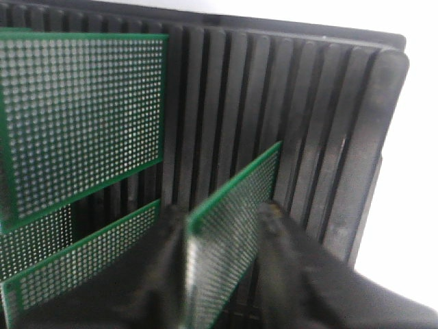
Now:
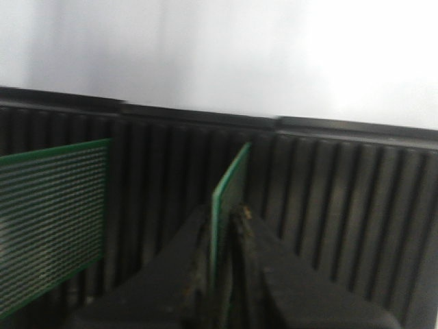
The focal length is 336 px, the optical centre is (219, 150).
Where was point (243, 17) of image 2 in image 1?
out of view
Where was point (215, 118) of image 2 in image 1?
[139, 13]
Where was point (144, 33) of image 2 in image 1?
out of view
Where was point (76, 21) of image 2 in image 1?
out of view
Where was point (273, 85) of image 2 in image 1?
out of view
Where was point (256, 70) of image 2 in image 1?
out of view
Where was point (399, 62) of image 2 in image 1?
out of view
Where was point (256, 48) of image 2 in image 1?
out of view
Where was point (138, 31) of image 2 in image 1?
out of view
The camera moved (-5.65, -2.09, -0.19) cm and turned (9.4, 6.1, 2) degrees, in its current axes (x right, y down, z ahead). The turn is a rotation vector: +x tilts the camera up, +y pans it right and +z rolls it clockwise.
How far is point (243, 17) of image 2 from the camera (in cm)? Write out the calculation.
Same point in image 1: out of view, so can't triangulate
Depth ≈ 17.4 cm
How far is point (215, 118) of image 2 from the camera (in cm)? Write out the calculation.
Same point in image 1: (139, 13)
Lens distortion: small
With the camera's turn undone = (139, 13) rotated by (-9.4, -6.1, -2) degrees = (101, 74)
Parallax in x = 101 − 215 = -114 px
Pixels from centre = 101 − 219 = -118 px
Depth = (focal length × move right − pixels from centre × move ahead) ÷ parallax = (336 × (-5.65) − (-118) × (-0.19)) ÷ (-114) = (-1898.4 − 22.42) ÷ (-114) = -1920.82 ÷ (-114) = 16.8 cm
